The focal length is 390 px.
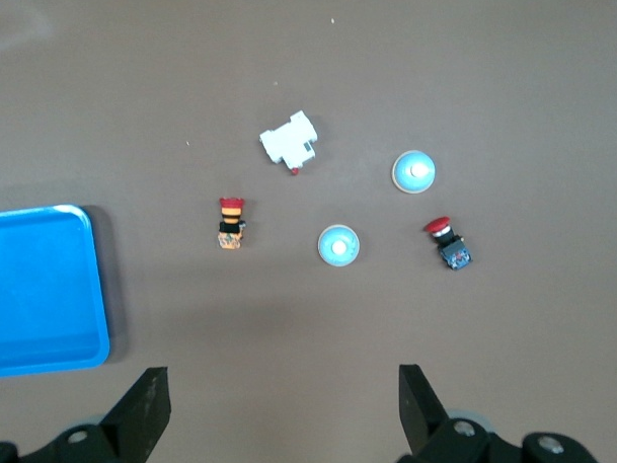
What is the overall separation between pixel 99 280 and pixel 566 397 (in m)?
0.76

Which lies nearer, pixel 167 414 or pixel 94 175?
pixel 167 414

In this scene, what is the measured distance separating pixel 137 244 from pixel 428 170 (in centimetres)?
47.4

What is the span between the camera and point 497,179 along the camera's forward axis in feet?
1.97

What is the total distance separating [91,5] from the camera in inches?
23.99

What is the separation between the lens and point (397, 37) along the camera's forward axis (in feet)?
1.94

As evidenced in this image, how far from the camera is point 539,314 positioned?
0.61m

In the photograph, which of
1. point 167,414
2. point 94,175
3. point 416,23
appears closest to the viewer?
point 167,414

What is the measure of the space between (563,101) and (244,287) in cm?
56.9

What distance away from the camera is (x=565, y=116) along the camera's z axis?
0.59 meters

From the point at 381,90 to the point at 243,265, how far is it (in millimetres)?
348

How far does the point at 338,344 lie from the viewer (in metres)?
0.63

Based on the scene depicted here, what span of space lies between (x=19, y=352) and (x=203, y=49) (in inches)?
23.15

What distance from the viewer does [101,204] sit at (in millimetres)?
632

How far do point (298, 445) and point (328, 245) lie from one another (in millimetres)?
342

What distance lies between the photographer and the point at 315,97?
0.60m

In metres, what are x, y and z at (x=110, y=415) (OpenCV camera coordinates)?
(-0.059, 0.055, 0.116)

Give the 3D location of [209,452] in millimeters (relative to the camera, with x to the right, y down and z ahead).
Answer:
(-168, 374, 659)

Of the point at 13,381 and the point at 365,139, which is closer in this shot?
the point at 365,139

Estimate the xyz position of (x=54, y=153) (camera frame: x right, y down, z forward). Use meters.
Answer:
(-0.412, -0.126, 0.629)

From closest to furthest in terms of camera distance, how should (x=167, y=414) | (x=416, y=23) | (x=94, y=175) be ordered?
(x=167, y=414) < (x=416, y=23) < (x=94, y=175)

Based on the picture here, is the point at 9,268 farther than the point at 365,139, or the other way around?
the point at 9,268

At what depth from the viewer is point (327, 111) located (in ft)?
1.99
